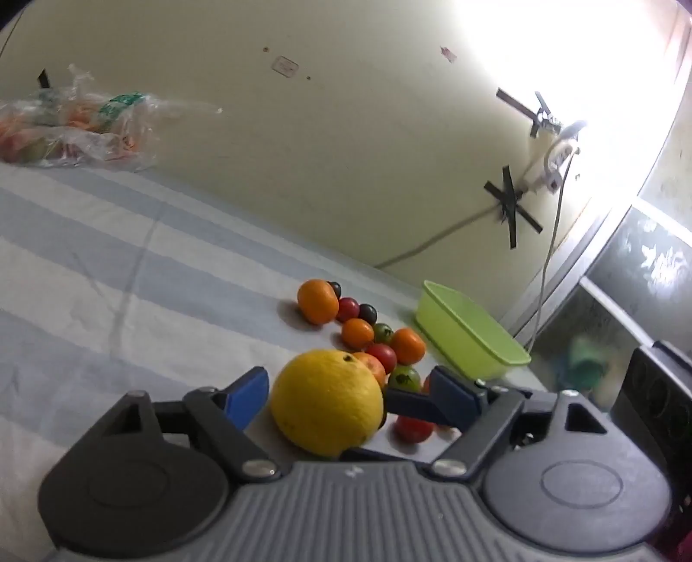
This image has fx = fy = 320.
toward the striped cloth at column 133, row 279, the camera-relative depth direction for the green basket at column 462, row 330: closer
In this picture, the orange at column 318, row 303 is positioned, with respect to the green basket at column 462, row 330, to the left.
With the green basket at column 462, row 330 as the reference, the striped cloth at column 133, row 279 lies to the left in the picture.
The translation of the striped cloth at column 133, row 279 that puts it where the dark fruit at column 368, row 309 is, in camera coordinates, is 0.169 metres to the right, 0.024 metres down and 0.139 metres forward.
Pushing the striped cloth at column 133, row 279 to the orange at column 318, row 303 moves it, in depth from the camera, farther
